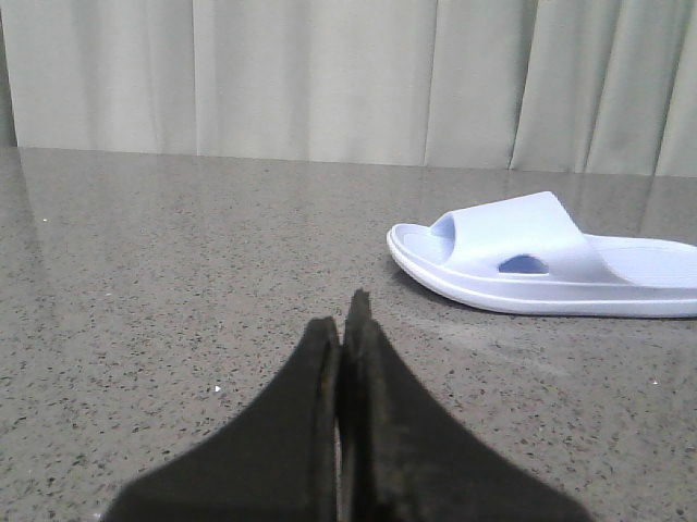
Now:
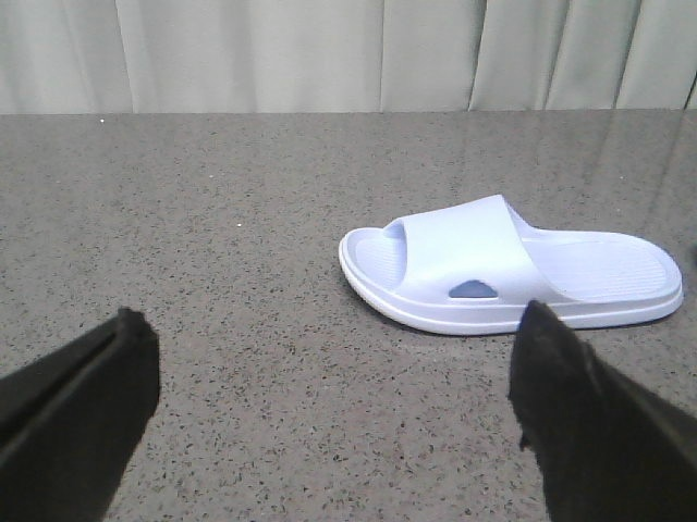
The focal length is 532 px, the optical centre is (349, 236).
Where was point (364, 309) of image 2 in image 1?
[410, 289]
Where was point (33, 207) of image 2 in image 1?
[98, 205]
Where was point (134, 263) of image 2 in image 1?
[189, 246]
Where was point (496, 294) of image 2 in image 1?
[546, 269]
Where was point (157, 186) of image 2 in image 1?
[213, 199]
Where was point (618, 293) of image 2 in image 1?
[672, 281]
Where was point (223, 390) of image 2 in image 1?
[270, 335]
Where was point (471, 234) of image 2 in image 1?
[520, 218]
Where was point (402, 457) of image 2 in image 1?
[451, 395]
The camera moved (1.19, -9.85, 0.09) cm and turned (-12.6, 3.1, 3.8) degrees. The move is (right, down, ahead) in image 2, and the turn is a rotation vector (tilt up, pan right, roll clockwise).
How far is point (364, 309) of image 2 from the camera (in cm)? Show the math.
Same point in image 1: (410, 289)
Lens distortion: small
Without the rotation = (410, 289) rotated by (12.6, -3.1, -3.8) degrees = (381, 168)
Parallax in y = 168 − 309 = -141 px
Pixels from centre = 168 − 236 = -68 px
Depth = (focal length × move down − pixels from centre × move ahead) / parallax = (532 × (-9.85) − (-68) × 0.09) / (-141) = (-5240.2 − (-6.12)) / (-141) = -5234.08 / (-141) = 37.1 cm
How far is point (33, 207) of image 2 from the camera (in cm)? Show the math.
Same point in image 1: (98, 205)
Lens distortion: small
Without the rotation = (98, 205) rotated by (12.6, -3.1, -3.8) degrees = (46, 101)
Parallax in y = 101 − 207 = -106 px
Pixels from centre = 101 − 236 = -135 px
Depth = (focal length × move down − pixels from centre × move ahead) / parallax = (532 × (-9.85) − (-135) × 0.09) / (-106) = (-5240.2 − (-12.15)) / (-106) = -5228.05 / (-106) = 49.3 cm
